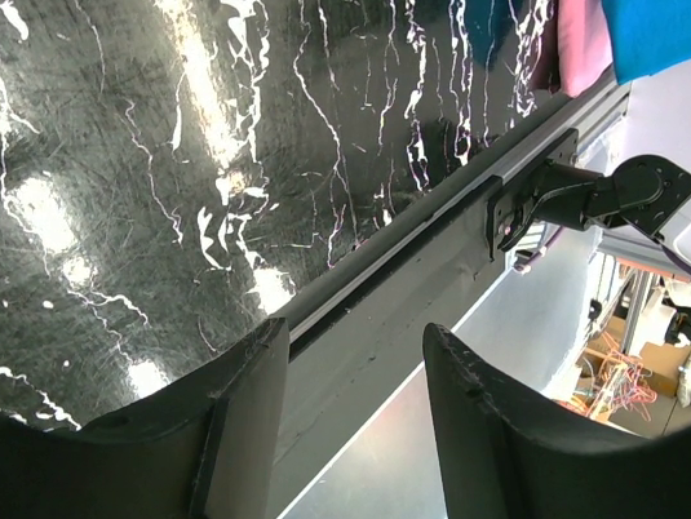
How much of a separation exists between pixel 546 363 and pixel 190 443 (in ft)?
2.825

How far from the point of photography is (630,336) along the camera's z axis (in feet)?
4.611

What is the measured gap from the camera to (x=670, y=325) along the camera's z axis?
4.479 feet

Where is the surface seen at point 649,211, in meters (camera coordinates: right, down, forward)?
(0.274, -0.044, 0.443)

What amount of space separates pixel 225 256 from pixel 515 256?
40.2 centimetres

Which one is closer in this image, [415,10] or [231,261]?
[231,261]

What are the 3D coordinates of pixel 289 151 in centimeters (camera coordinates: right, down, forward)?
(-3.0, -5.9, 27.9)

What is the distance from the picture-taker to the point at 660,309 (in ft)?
4.465

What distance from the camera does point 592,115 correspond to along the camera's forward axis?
2.067ft

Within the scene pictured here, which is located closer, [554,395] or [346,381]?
[346,381]

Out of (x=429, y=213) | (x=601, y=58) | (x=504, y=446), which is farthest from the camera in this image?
(x=601, y=58)

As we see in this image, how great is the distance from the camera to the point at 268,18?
9.58 inches

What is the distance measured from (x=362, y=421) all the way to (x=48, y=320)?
276mm

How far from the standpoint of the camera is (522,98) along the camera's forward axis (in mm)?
472

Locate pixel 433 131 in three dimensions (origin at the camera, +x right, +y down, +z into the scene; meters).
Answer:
(0.066, -0.097, 0.378)

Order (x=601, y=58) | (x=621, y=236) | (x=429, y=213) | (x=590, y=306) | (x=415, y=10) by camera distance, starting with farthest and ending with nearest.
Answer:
(x=590, y=306) → (x=621, y=236) → (x=601, y=58) → (x=429, y=213) → (x=415, y=10)

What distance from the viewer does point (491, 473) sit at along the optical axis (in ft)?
0.241

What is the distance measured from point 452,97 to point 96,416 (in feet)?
1.037

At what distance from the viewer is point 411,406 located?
0.489 m

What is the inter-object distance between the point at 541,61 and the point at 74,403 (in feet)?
1.553

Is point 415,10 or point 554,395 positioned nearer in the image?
point 415,10

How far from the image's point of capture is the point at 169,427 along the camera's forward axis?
6.9cm

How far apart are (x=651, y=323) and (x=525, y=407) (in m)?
1.553
